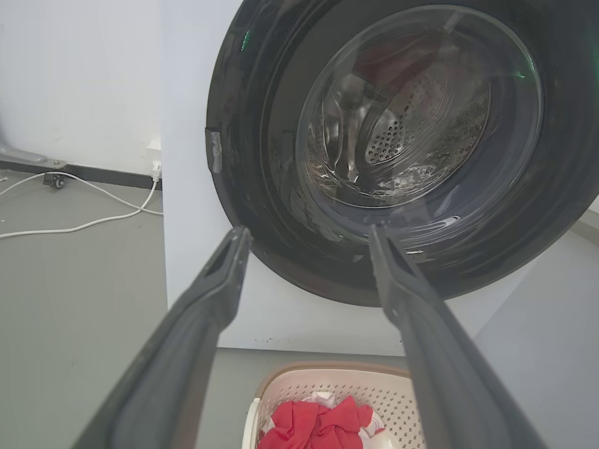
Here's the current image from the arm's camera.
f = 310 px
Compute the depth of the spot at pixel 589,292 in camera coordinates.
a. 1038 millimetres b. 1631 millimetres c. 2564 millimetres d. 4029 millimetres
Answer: a
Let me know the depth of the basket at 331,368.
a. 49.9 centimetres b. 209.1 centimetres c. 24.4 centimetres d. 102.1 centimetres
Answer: a
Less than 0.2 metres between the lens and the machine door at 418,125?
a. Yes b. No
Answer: b
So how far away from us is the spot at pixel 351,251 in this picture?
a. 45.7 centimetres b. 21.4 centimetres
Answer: a
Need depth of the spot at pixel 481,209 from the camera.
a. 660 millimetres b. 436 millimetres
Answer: b
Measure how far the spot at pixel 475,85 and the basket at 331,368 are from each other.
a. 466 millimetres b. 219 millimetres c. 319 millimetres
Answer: a
